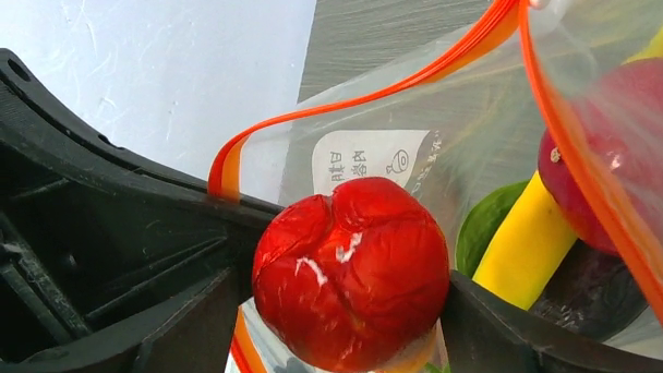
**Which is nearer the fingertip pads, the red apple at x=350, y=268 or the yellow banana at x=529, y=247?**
the red apple

